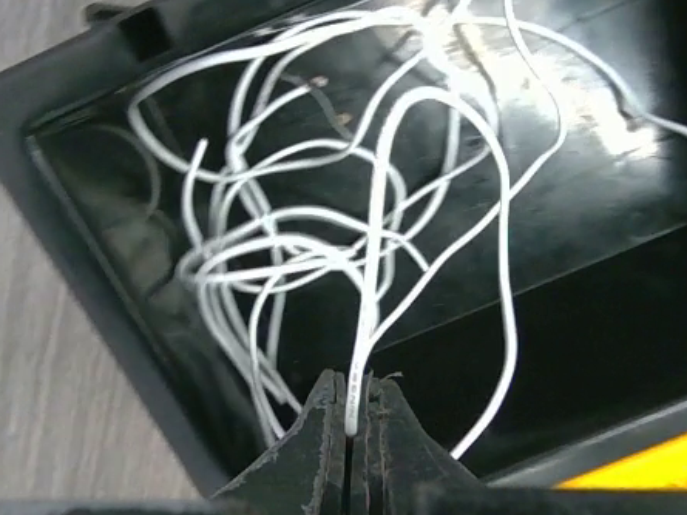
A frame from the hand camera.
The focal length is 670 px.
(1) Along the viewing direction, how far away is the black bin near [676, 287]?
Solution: Depth: 6.9 inches.
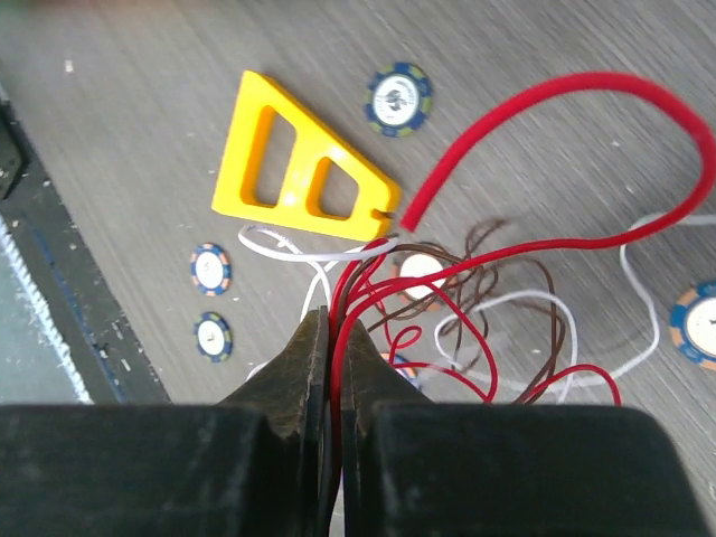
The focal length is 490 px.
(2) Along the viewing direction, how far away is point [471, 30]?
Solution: Depth: 9.8 inches.
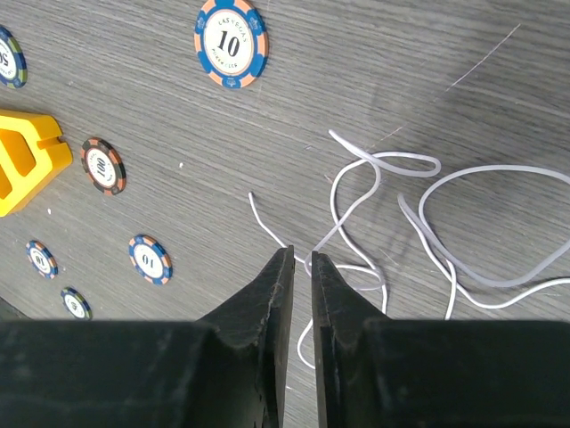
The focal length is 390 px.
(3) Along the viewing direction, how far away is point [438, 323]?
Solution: Depth: 1.3 inches.
